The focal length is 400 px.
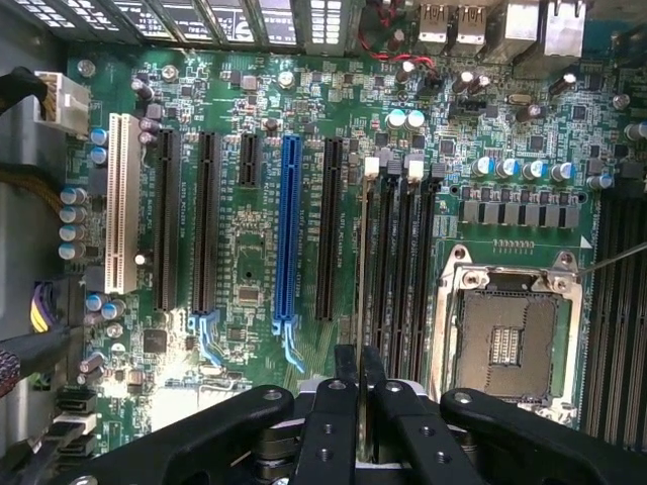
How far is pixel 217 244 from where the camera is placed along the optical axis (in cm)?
20.0

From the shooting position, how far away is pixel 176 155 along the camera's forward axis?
7.55 inches

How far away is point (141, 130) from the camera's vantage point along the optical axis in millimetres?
192

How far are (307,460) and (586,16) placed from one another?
22.1 centimetres

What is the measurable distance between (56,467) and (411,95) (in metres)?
0.257

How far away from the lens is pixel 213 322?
0.199 metres

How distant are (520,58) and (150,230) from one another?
199 mm

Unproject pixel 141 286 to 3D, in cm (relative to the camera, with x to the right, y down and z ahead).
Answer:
(-9.2, 2.0, 20.2)

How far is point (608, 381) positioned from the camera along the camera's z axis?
8.17 inches

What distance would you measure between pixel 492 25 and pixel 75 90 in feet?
0.637

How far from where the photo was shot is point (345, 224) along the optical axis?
7.91 inches

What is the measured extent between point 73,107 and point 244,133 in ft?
0.258

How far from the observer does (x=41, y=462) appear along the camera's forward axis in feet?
0.585

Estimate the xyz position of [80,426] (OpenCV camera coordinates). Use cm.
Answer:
(-11.9, 8.9, 19.4)

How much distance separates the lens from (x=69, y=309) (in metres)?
0.187

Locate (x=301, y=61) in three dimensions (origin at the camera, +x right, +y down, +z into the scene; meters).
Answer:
(-0.010, -0.092, 0.196)

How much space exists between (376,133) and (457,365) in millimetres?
125

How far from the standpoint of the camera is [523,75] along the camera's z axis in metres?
0.196
